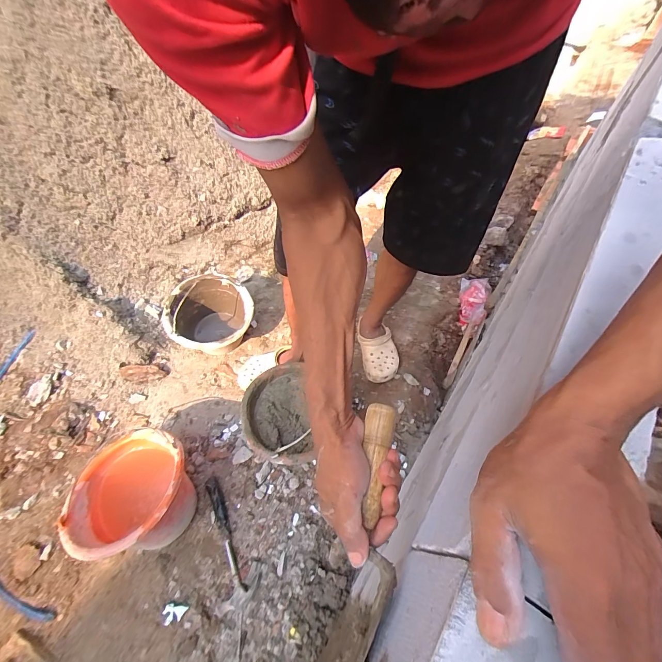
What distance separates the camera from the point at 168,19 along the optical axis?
0.188m

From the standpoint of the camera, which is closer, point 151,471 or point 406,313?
point 151,471

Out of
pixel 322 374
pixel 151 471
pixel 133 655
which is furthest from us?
pixel 151 471

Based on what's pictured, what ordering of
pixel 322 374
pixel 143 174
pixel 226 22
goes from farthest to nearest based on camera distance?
1. pixel 143 174
2. pixel 322 374
3. pixel 226 22

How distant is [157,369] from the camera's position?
0.981 metres

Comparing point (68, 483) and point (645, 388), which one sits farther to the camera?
point (68, 483)

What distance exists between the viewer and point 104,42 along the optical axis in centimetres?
92.3

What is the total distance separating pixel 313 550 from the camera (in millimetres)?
706

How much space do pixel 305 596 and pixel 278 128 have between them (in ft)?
2.591

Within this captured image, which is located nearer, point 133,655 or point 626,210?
point 626,210

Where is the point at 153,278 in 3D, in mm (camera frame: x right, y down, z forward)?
(-602, -180, 1108)

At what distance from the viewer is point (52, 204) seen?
38.93 inches

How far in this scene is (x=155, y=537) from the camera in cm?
69.4

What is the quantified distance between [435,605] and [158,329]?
106.5 centimetres

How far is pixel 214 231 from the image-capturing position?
46.04 inches

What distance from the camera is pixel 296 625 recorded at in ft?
2.028

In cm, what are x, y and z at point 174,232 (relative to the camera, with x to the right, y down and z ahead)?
(-53.2, -33.4, 110.8)

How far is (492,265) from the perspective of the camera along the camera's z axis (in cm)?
137.3

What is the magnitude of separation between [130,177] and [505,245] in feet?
4.627

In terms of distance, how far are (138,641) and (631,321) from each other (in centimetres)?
90.0

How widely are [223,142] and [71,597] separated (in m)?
1.299

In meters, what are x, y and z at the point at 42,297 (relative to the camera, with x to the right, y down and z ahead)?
(-0.882, -0.102, 0.999)

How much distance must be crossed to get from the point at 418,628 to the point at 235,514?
2.107 feet
